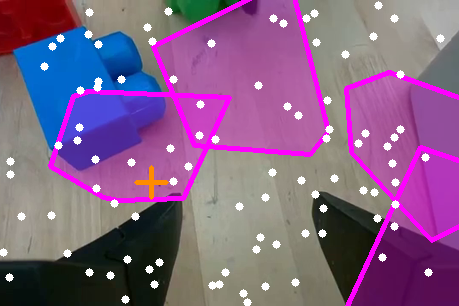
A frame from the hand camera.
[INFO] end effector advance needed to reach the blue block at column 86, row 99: 0.039 m
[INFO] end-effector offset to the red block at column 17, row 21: left by 0.131 m, then up by 0.073 m, then forward by 0.085 m
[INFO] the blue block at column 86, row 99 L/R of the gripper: left
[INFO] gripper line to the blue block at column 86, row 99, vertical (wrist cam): up by 0.034 m
